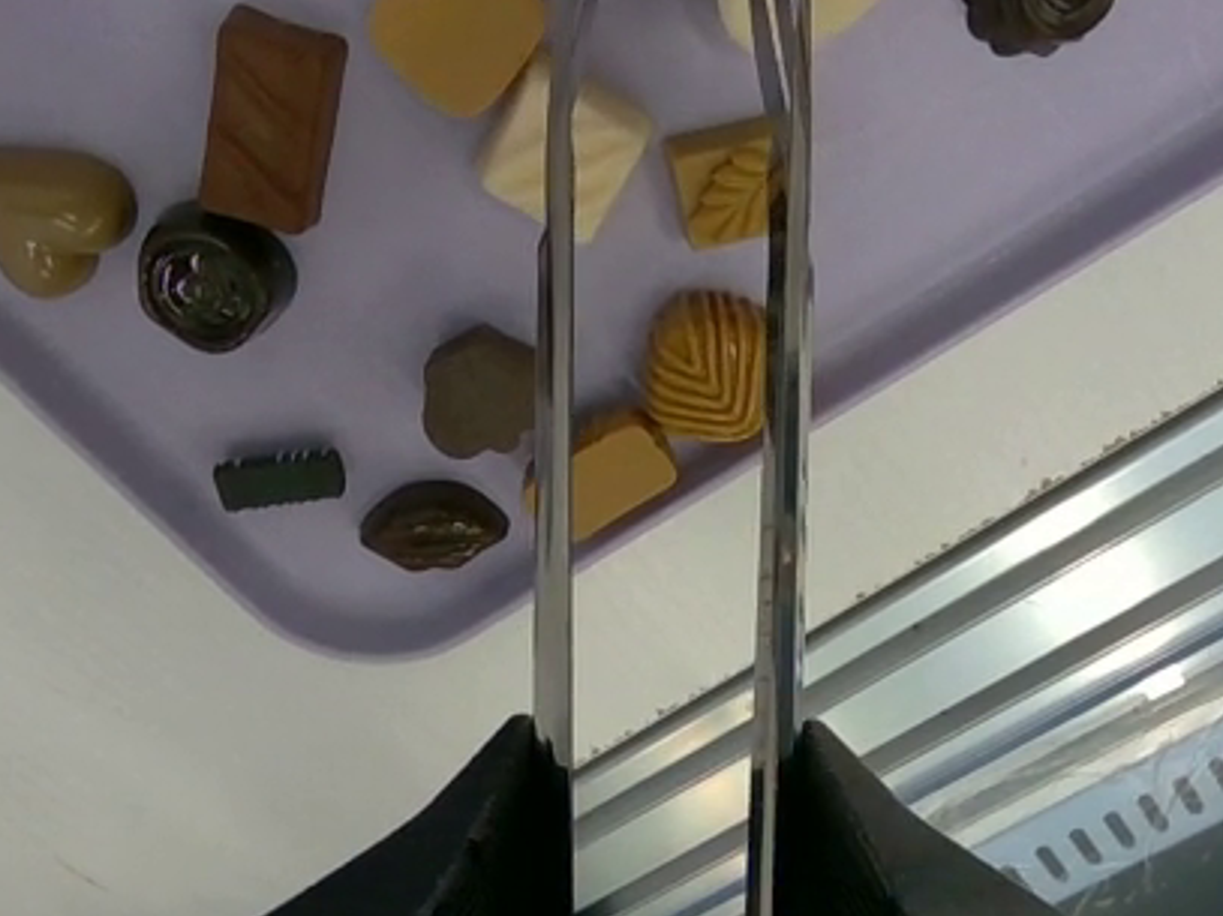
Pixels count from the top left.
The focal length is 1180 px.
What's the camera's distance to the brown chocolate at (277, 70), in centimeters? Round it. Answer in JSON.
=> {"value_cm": 20}
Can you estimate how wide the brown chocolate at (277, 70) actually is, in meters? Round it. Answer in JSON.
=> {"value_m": 0.02}
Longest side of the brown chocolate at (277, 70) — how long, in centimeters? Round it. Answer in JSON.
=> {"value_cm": 3}
